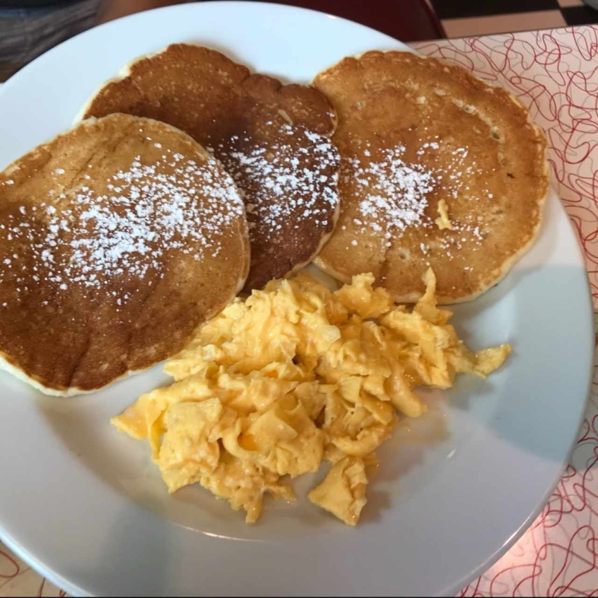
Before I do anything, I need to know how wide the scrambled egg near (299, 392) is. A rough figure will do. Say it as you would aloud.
four inches
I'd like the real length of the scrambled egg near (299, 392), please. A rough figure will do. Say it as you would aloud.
six inches
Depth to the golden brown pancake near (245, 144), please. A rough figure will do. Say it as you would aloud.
fifteen inches
